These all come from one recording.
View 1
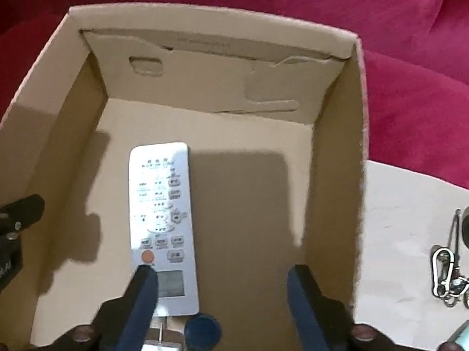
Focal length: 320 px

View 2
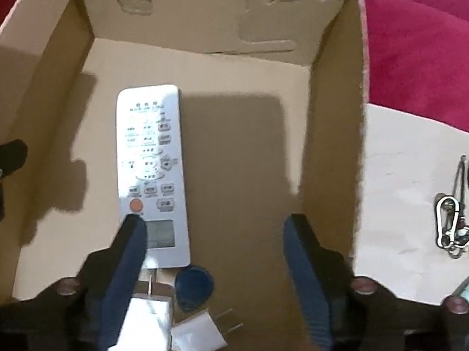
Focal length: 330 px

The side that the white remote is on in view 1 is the left.
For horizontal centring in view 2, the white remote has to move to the right.
